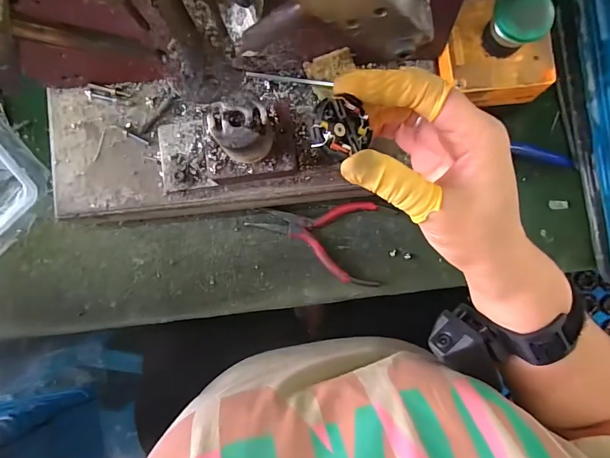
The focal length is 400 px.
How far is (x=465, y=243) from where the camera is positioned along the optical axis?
206 mm

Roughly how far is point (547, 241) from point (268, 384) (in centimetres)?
26.3

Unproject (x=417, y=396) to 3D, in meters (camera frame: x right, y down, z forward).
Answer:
(0.072, 0.106, 0.249)

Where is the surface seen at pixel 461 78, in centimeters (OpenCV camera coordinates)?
(11.4, -10.9, 28.8)

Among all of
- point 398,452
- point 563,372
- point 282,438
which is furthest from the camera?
point 563,372

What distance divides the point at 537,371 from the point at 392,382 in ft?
0.39

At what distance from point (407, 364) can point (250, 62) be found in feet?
0.81

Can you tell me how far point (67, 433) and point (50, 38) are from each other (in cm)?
58.6

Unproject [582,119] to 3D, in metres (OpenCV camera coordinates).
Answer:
(0.237, -0.094, 0.334)

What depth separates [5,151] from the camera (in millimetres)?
336

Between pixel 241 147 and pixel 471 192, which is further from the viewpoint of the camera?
pixel 241 147

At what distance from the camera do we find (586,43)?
32.4 cm

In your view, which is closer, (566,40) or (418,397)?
(418,397)

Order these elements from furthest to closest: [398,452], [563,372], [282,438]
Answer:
1. [563,372]
2. [282,438]
3. [398,452]

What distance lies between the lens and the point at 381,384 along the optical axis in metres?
0.27

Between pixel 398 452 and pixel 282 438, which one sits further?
pixel 282 438

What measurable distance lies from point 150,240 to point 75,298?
0.255 feet

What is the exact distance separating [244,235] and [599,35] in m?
0.33

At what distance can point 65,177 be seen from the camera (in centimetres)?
30.5

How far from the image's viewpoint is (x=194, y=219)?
0.35 m

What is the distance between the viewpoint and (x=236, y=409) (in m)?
0.26

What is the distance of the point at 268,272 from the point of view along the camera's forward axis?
0.34 metres

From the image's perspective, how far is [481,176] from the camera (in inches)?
7.69
